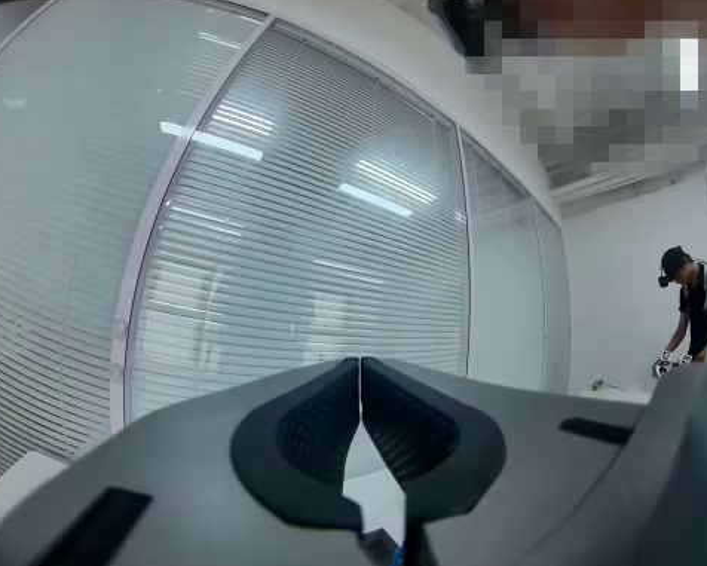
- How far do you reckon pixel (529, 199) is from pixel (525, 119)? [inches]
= 52.0
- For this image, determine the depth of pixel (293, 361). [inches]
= 22.2
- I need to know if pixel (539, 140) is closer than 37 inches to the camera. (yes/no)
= No
